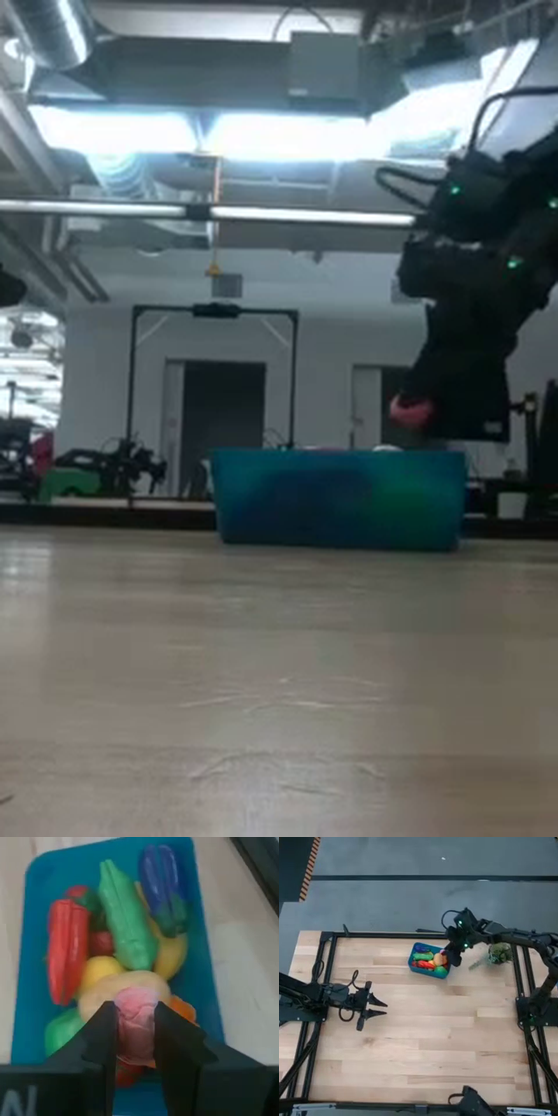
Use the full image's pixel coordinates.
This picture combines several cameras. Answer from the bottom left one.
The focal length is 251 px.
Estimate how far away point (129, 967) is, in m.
0.178
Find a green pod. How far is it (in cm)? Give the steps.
Location: (125, 914)
Opposite edges: (106, 921), (146, 909)
Apparent size = sqrt((146 - 106)^2 + (921 - 909)^2) = 42 px
Actual size: about 3.0 cm
Distance = focal length * actual size / apparent size = 251 * 3.0 / 42 = 17.9 cm
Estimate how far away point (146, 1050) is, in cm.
9.5
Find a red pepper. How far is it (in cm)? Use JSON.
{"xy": [67, 949], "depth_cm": 17.1}
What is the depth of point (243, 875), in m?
0.226
